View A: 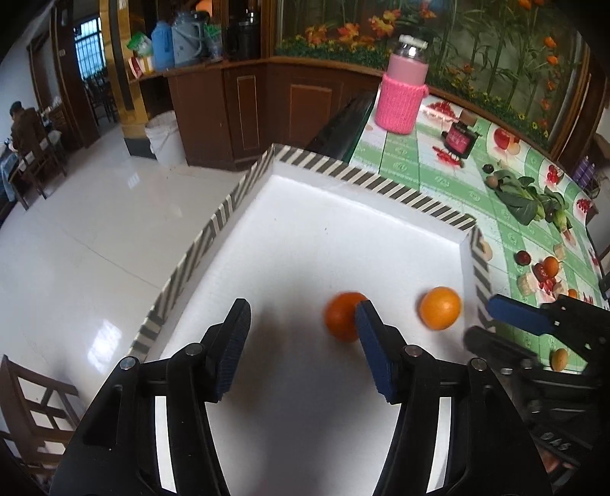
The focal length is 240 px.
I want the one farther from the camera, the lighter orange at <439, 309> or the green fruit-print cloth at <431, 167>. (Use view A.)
The green fruit-print cloth.
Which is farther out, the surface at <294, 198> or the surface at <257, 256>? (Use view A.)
The surface at <294, 198>.
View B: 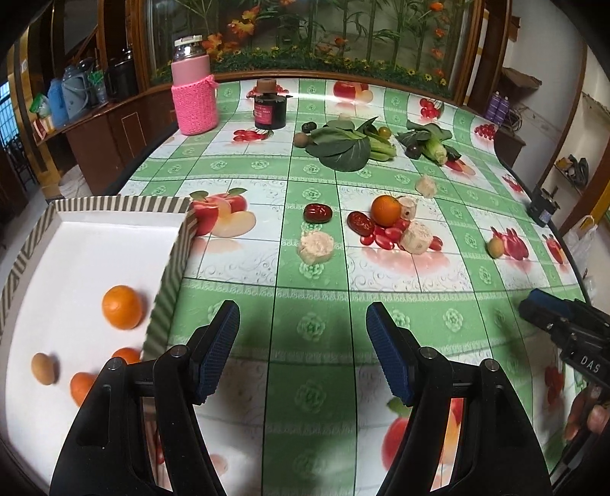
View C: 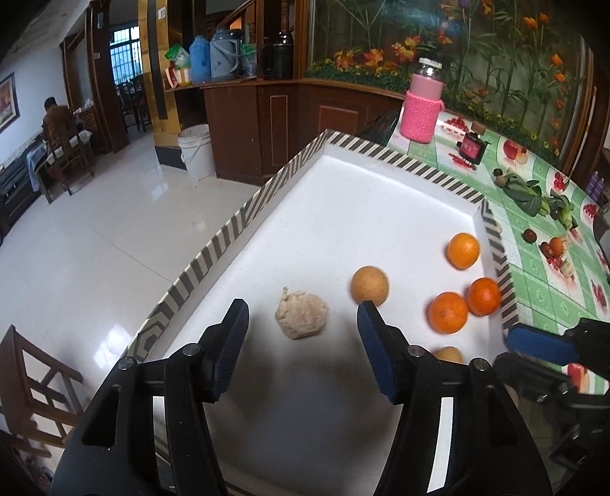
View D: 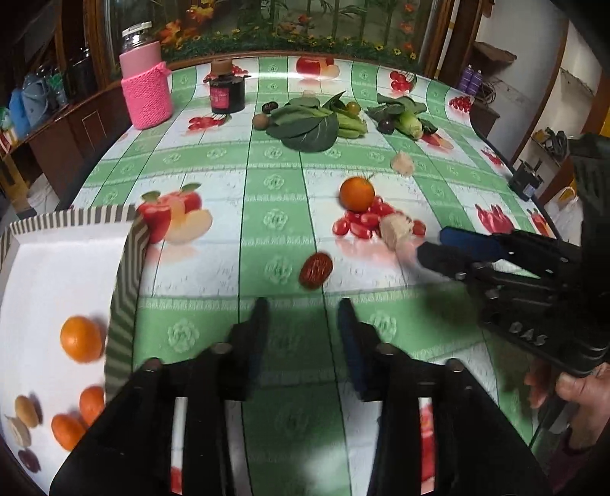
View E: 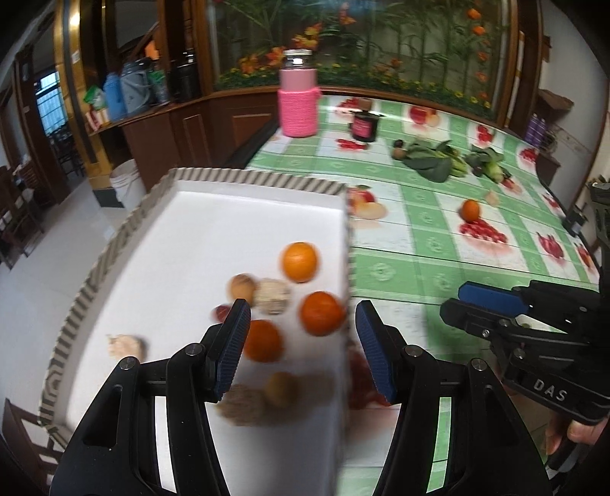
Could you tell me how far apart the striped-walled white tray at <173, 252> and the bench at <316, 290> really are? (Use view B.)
11.4 centimeters.
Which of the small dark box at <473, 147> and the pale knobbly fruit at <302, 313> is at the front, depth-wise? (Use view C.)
The pale knobbly fruit.
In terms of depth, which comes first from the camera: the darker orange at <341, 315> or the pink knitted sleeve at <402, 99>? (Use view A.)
The darker orange.
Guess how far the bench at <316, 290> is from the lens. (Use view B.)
18.3 centimeters.
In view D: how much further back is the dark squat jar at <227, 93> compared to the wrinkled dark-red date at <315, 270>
12.7 centimeters.
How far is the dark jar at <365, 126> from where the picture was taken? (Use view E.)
41.1 centimeters.
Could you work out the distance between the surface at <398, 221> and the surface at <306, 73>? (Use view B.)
105.4 centimeters.
